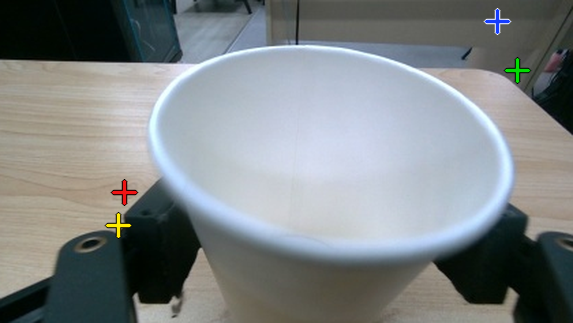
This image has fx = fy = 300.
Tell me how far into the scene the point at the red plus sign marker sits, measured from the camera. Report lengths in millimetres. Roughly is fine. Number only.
172
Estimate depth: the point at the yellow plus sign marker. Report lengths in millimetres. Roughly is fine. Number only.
154
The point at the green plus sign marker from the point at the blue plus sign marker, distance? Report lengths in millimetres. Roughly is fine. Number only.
320
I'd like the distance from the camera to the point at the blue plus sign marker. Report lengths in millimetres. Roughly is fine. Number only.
1166
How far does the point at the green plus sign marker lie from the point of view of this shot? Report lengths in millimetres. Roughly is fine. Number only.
1349
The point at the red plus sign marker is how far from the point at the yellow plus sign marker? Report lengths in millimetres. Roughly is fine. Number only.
25
